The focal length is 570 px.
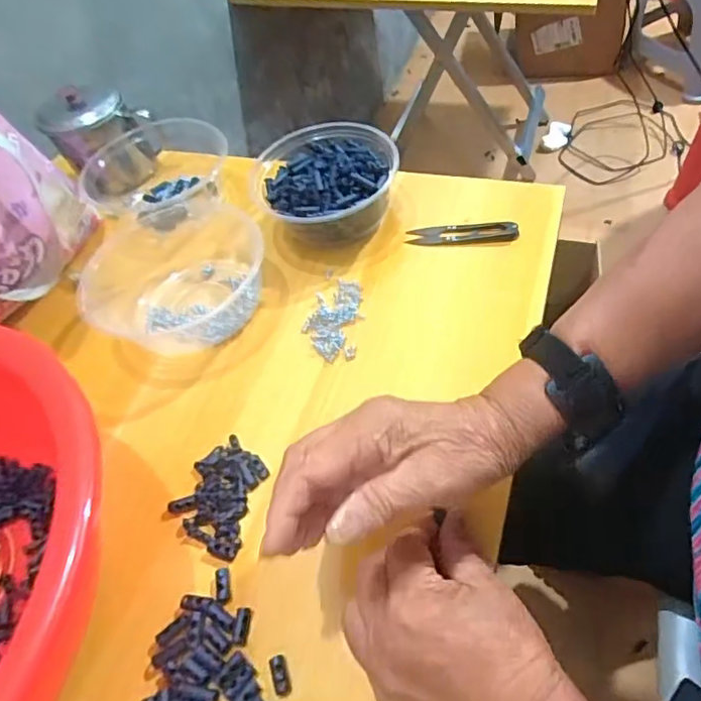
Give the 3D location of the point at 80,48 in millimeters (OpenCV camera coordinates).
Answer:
(-308, -367, 717)

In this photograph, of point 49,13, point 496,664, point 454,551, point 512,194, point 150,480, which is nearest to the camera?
point 496,664

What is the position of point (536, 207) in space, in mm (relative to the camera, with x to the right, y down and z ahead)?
(177, -136, 490)

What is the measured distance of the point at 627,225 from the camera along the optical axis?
3.418ft

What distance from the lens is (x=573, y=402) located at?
30.3cm

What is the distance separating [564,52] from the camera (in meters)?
1.242

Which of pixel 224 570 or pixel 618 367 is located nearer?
pixel 618 367

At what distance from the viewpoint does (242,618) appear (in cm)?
38.0

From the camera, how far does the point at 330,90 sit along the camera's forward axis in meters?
1.193

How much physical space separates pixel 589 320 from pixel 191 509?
0.292 m

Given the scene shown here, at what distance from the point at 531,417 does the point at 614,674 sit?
0.589 m

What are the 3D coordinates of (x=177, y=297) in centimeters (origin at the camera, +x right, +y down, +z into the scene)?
(-13.9, -5.3, 53.0)

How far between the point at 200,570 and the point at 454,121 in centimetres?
110.0

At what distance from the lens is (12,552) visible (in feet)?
1.438

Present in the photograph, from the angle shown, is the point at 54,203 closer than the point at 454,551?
No

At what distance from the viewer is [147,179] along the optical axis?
2.135 ft

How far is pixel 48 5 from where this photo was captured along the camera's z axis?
0.681 m

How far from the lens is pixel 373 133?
523mm

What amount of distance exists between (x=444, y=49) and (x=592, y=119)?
1.529ft

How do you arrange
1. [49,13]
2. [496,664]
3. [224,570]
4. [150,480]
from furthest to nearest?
[49,13] > [150,480] > [224,570] > [496,664]

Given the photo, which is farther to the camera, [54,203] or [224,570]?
[54,203]

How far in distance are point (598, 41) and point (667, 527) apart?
1.254 m

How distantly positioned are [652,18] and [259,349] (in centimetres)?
139.0
